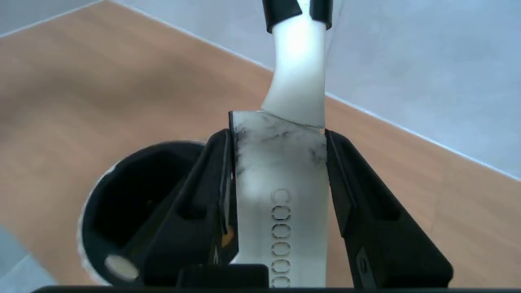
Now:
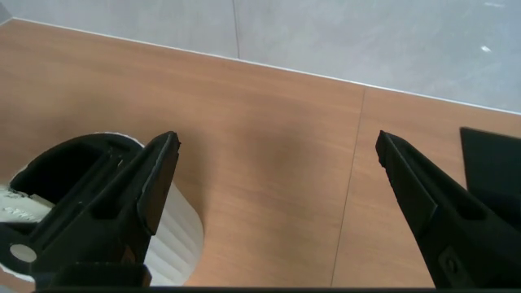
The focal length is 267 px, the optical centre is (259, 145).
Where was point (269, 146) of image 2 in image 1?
hidden
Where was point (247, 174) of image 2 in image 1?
hidden
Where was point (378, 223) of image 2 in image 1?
out of view
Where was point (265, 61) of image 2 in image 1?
[346, 98]
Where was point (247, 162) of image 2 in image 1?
hidden
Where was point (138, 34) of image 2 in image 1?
[223, 40]
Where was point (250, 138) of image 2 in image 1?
hidden
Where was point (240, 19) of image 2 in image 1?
[336, 51]
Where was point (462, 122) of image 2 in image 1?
out of view
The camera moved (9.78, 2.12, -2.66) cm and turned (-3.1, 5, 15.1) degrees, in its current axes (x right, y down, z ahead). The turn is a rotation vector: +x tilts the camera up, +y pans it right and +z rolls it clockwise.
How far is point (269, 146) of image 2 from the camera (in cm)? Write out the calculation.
In image 1: hidden, so can't triangulate
Depth ≈ 52.2 cm
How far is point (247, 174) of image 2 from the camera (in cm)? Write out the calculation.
In image 1: hidden, so can't triangulate
Depth ≈ 48.5 cm
